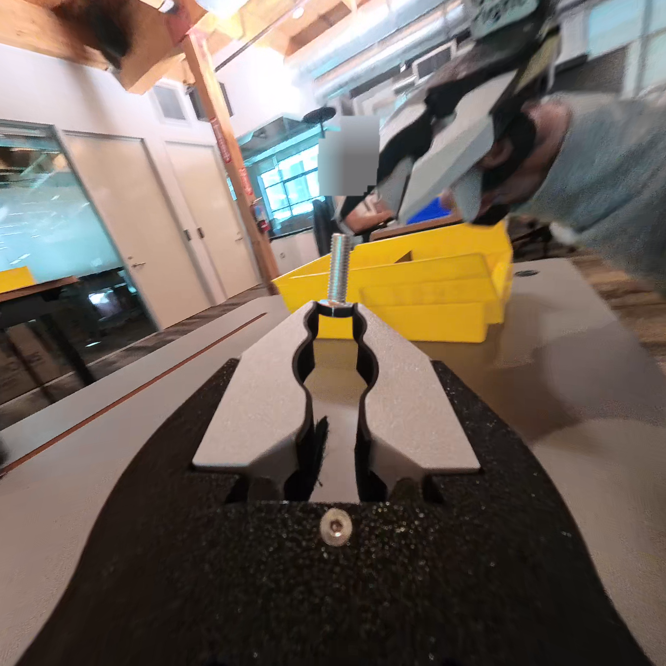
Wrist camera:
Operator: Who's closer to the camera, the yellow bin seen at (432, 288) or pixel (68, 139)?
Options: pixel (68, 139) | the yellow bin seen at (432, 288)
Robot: the yellow bin seen at (432, 288)
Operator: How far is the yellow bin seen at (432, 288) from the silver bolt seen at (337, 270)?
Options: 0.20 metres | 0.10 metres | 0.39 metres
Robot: 0.20 metres
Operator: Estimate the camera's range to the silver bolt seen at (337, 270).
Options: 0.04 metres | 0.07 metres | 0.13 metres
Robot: 0.13 metres
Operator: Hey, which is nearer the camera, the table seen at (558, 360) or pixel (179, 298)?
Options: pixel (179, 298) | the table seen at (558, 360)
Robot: the table seen at (558, 360)
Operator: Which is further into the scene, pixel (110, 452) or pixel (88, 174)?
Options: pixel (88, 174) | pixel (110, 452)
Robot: pixel (88, 174)
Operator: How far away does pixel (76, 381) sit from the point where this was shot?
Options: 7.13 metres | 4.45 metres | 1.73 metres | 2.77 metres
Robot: 2.77 metres
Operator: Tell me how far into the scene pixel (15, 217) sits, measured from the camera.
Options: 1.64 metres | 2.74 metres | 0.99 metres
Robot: 2.74 metres
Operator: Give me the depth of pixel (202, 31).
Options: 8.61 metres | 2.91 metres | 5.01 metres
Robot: 2.91 metres
